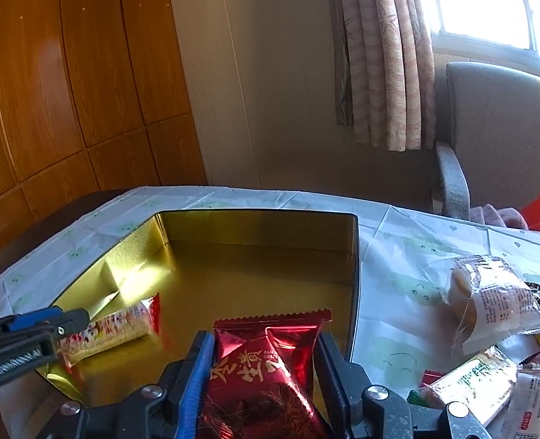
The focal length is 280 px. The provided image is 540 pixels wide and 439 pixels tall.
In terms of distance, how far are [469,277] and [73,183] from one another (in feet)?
4.789

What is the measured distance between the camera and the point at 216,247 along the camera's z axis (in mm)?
371

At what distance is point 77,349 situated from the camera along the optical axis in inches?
7.46

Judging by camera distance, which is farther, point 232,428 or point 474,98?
point 474,98

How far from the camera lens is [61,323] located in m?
0.148

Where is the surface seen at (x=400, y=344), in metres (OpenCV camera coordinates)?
(0.111, 0.100, 0.198)

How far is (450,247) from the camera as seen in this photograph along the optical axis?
309 millimetres

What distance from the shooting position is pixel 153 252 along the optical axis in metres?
0.372

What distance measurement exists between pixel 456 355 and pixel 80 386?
33.5 cm

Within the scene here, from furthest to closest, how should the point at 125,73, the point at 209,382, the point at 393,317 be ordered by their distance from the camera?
the point at 125,73 > the point at 393,317 > the point at 209,382

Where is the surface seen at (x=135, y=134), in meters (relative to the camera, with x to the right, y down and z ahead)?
(-0.738, -0.498, 1.397)

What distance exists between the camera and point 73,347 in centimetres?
18.8

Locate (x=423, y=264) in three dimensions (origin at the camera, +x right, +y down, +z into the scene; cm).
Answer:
(17.8, 4.6, 28.8)

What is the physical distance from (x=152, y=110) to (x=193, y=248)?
1.419 m

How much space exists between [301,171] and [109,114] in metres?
1.088

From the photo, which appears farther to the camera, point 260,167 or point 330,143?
point 260,167

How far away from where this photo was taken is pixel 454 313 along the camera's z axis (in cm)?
21.2

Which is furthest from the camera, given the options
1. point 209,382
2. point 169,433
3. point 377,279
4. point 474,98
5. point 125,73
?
point 125,73

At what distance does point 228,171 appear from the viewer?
1814mm

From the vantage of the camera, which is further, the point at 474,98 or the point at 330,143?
the point at 330,143

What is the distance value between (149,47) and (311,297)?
5.687 ft

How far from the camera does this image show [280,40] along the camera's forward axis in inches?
48.73

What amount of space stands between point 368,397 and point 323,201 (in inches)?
16.19
